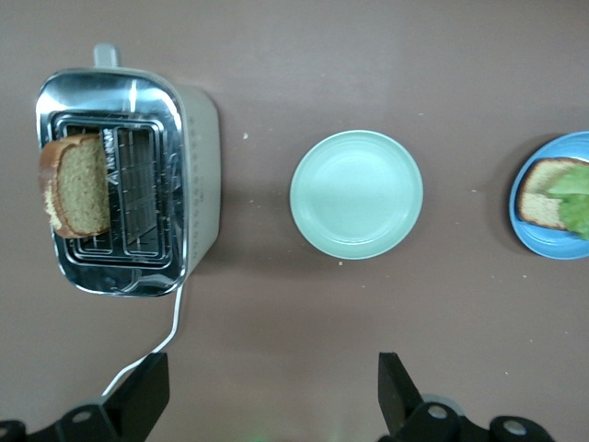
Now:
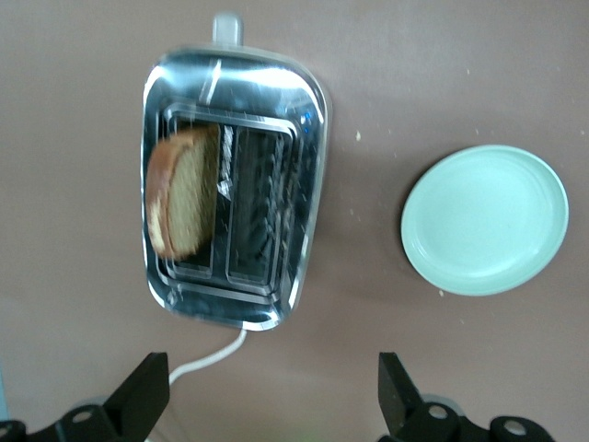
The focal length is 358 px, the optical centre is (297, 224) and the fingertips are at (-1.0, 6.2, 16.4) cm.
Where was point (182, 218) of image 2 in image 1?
[77, 203]
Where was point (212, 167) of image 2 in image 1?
[103, 163]
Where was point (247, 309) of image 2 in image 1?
[147, 279]
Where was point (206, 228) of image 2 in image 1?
[104, 214]
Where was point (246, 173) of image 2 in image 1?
[134, 167]
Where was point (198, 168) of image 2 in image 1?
[89, 164]
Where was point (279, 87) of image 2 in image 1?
[142, 93]
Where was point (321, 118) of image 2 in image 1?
[180, 113]
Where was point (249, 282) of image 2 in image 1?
[146, 255]
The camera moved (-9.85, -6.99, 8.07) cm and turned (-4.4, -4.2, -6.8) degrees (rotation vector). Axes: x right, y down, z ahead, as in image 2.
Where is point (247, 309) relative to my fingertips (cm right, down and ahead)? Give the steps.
Match in image 1: (147, 279)
Lens distortion: small
With the camera's turn undone = (147, 279) rotated by (4.4, 4.2, 6.8) degrees = (174, 234)
Shift in y = 234 - 309 = -75 px
Pixels from centre = 234 - 224 = 10 px
Depth = (focal length × move down - pixels from centre × move ahead) / shift = (358 × (-6.99) - 10 × 8.07) / (-75) = (-2502.42 - 80.7) / (-75) = -2583.12 / (-75) = 34.4 cm
Right of the camera = (x - centre x) × depth / focal length = (247 - 297) × 34.4 / 358 = -4.8 cm
Down from the camera = (y - centre y) × depth / focal length = (309 - 224) × 34.4 / 358 = 8.2 cm
From the fingertips = (right, down, depth) - fingertips = (-4.8, 8.2, 34.4) - (-1.0, 6.2, 16.4) = (-3.8, 2.0, 18.0) cm
Between the fingers? no
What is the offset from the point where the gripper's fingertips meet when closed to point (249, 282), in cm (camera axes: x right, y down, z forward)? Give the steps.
Match in image 1: (146, 255)
Lens distortion: small
With the camera's turn undone = (146, 255) rotated by (4.4, 4.2, 6.8) degrees = (175, 211)
Shift in x = 175 - 249 = -74 px
Pixels from centre = 175 - 297 = -122 px
Depth = (focal length × move right - pixels from centre × move ahead) / shift = (358 × (-9.85) - (-122) × 8.07) / (-74) = (-3526.3 - (-984.54)) / (-74) = -2541.76 / (-74) = 34.3 cm
Right of the camera = (x - centre x) × depth / focal length = (249 - 297) × 34.3 / 358 = -4.6 cm
Down from the camera = (y - centre y) × depth / focal length = (282 - 224) × 34.3 / 358 = 5.6 cm
From the fingertips = (right, down, depth) - fingertips = (-4.6, 5.6, 34.3) - (-1.0, 6.2, 16.4) = (-3.6, -0.6, 17.9) cm
Between the fingers? no
